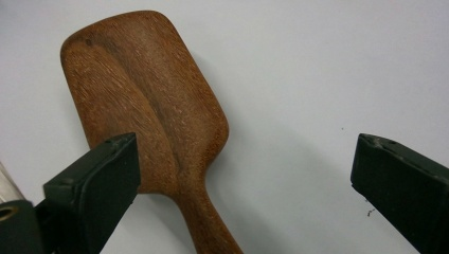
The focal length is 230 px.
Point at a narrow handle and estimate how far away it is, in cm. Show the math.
Location: (214, 240)
Endpoints: (190, 234), (220, 217)
Size in pixels = sqrt((220 - 190)**2 + (234 - 217)**2) = 34 px
Actual size ~ 1.8 cm
Distance = focal length * actual size / size in pixels = 230 * 1.8 / 34 = 12.2 cm
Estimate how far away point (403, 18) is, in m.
0.233
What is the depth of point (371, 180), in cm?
8.1
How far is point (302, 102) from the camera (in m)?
0.188
